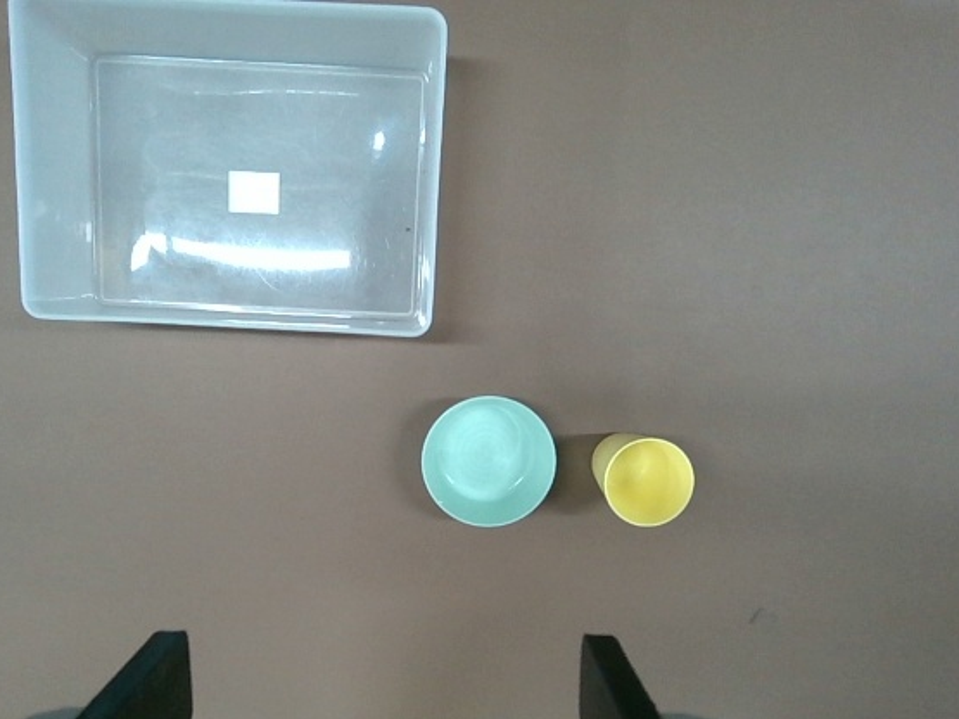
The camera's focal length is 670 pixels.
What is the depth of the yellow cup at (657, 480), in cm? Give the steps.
Actual size ≈ 8.1 cm
Opposite edges: (596, 480), (693, 480)
Size in the image = 693 - 596 = 97 px
Depth = focal length · actual size / size in the image = 670 · 8.1 / 97 = 55.9 cm
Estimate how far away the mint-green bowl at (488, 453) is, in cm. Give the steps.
Actual size ≈ 12.3 cm
Opposite edges: (422, 461), (555, 461)
Size in the image = 555 - 422 = 133 px
Depth = focal length · actual size / size in the image = 670 · 12.3 / 133 = 62.0 cm
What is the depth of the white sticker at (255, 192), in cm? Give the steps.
Actual size ≈ 4.5 cm
Opposite edges: (228, 192), (279, 192)
Size in the image = 279 - 228 = 51 px
Depth = focal length · actual size / size in the image = 670 · 4.5 / 51 = 59.1 cm
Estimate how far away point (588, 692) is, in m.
0.14
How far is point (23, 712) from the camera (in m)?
0.68
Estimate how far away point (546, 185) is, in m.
0.60
